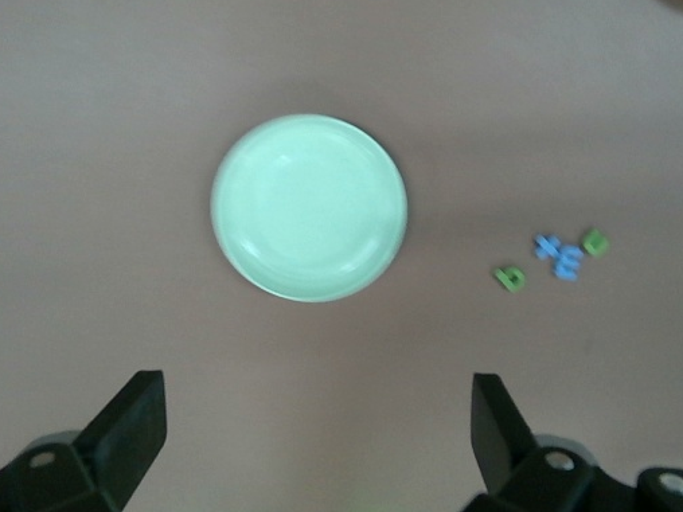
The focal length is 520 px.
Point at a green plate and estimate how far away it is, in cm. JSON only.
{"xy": [309, 196], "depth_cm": 56.9}
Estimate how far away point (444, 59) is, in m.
0.555
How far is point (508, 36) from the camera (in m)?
0.555
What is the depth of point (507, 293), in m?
0.614
